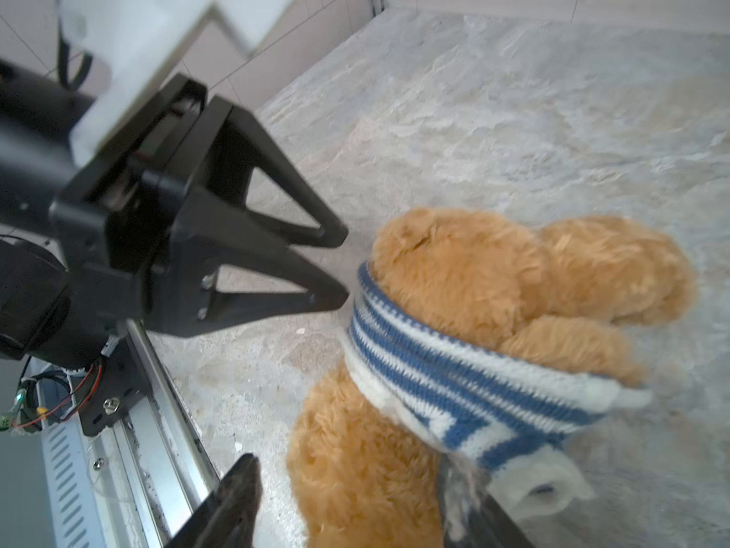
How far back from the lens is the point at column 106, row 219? 8.4cm
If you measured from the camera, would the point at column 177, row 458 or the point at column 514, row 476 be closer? The point at column 514, row 476
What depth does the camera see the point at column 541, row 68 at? 45.6cm
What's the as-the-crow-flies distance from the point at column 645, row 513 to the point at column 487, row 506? 20.4cm
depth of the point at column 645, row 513 19.0cm
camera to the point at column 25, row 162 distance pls 9.6cm
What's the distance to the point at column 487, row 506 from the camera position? 6.9cm
